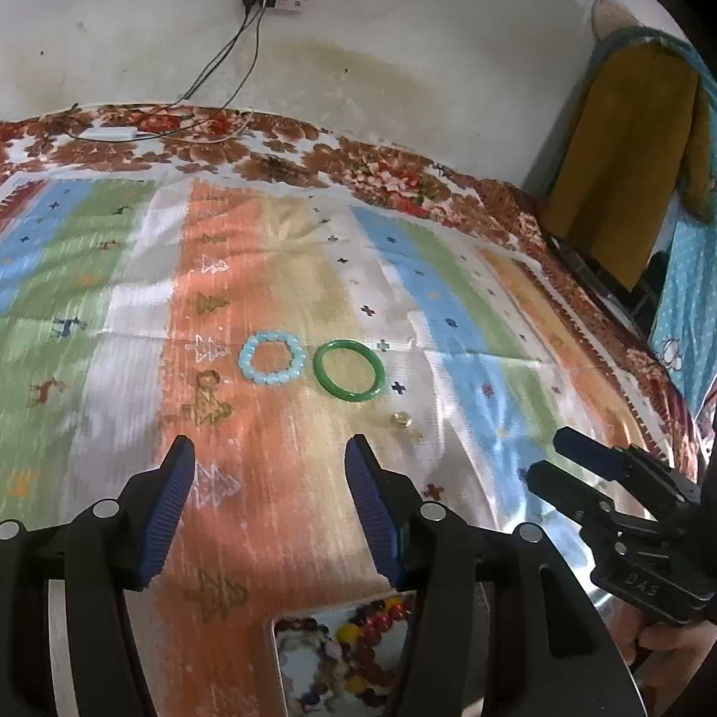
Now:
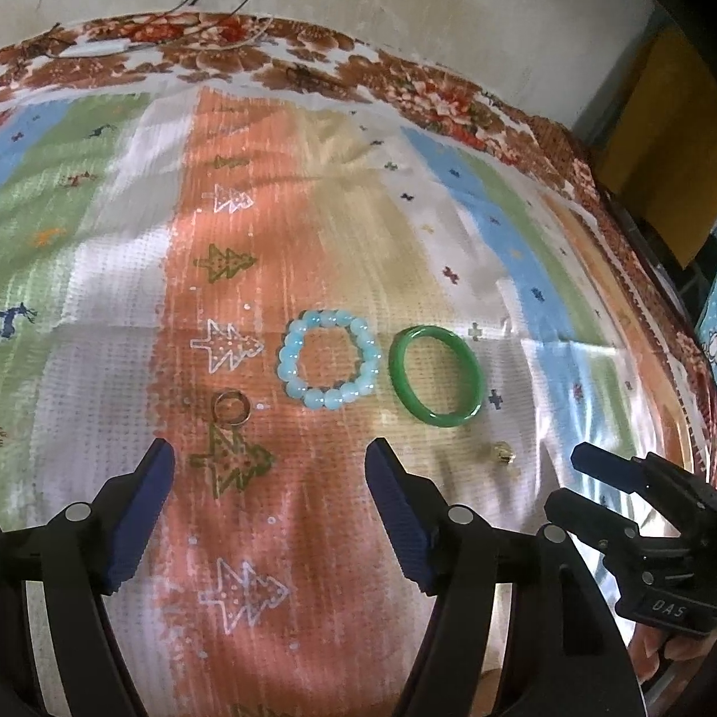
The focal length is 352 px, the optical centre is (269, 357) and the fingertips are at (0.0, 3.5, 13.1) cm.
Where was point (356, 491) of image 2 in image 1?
[286, 429]
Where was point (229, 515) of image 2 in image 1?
[204, 436]
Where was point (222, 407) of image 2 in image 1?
[203, 380]
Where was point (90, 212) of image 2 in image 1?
[118, 267]
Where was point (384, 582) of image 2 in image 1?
[307, 488]
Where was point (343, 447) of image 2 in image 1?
[278, 405]
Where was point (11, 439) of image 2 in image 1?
[69, 388]
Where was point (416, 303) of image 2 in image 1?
[336, 327]
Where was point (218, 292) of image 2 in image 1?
[203, 320]
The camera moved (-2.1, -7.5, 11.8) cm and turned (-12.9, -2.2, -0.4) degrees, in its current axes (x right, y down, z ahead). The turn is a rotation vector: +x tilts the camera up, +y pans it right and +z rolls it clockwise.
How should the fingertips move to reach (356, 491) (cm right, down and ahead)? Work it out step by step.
In image 1: (286, 429)
Lens distortion: small
Without the rotation = (286, 429) rotated by (12.9, 2.2, 0.4) degrees = (299, 349)
Shift in y = 349 - 491 = -142 px
Pixels from centre = 349 - 357 = -8 px
Depth = (focal length × move down - pixels from centre × move ahead) / shift = (352 × (-7.5) - (-8) × 11.8) / (-142) = (-2640 - (-94.4)) / (-142) = -2545.6 / (-142) = 17.9 cm
Right of the camera ≈ 4.8 cm
Down from the camera ≈ 7.3 cm
From the fingertips = (right, down, depth) - fingertips = (4.8, 7.3, 17.9) - (0.0, 3.5, 13.1) = (4.8, 3.8, 4.8) cm
Between the fingers? no
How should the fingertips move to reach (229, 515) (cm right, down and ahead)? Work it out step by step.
In image 1: (204, 436)
Lens distortion: small
Without the rotation = (204, 436) rotated by (12.9, 2.2, 0.4) degrees = (219, 355)
Shift in y = 355 - 515 = -160 px
Pixels from centre = 355 - 357 = -2 px
Depth = (focal length × move down - pixels from centre × move ahead) / shift = (352 × (-7.5) - (-2) × 11.8) / (-160) = (-2640 - (-23.6)) / (-160) = -2616.4 / (-160) = 16.4 cm
Right of the camera ≈ -2.0 cm
Down from the camera ≈ 8.0 cm
From the fingertips = (right, down, depth) - fingertips = (-2.0, 8.0, 16.4) - (0.0, 3.5, 13.1) = (-2.0, 4.5, 3.3) cm
Between the fingers? no
